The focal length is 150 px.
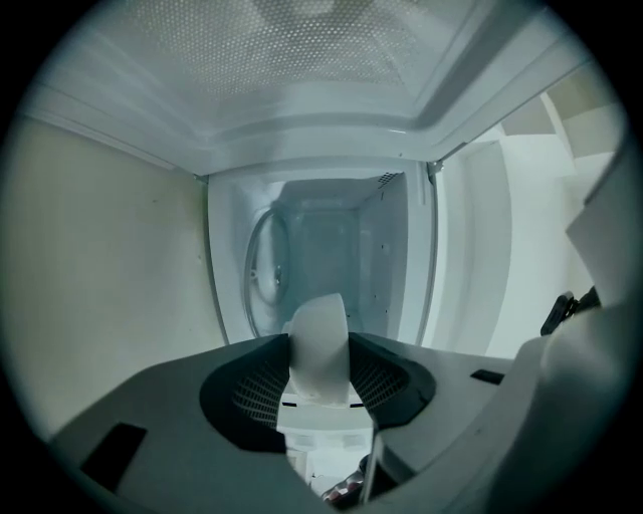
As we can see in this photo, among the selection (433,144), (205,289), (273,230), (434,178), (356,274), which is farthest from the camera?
(356,274)

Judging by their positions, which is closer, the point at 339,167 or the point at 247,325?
the point at 339,167

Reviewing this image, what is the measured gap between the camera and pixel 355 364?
3.22 inches

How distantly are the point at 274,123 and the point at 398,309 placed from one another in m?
0.20

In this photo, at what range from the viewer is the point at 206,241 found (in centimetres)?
14.9

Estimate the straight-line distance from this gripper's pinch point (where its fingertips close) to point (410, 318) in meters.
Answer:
0.10

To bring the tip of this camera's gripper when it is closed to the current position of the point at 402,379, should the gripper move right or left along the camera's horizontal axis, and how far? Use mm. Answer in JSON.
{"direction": "right", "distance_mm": 25}

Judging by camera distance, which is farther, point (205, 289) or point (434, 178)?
point (205, 289)

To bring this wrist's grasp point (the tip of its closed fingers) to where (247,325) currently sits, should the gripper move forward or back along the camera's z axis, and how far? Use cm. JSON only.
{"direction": "forward", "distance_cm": 4.5}

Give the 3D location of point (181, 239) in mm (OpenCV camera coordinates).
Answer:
(-134, -17, 115)

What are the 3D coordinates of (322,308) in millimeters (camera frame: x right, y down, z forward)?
(1, 36, 101)

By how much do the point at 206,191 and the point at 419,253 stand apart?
0.24 meters

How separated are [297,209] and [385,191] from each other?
0.732 feet

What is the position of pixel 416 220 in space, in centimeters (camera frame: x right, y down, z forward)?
(9.0, -3.4, 12.7)

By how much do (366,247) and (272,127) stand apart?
292 millimetres

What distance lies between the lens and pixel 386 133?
8.0 centimetres

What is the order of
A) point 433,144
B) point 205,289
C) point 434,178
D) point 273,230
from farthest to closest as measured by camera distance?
1. point 273,230
2. point 205,289
3. point 434,178
4. point 433,144

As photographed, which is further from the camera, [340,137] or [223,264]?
[223,264]

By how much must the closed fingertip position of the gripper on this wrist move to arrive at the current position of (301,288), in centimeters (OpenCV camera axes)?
(-5.6, 2.9, 27.3)

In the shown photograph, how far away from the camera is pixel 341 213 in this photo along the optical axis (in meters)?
0.36

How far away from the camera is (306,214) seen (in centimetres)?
36.9

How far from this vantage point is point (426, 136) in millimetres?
74

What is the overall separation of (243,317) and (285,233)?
20.6 cm

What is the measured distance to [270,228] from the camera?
240mm

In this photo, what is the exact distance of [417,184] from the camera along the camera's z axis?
12.1 cm

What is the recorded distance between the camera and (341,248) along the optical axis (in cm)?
37.8

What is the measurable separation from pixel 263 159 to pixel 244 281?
0.404ft
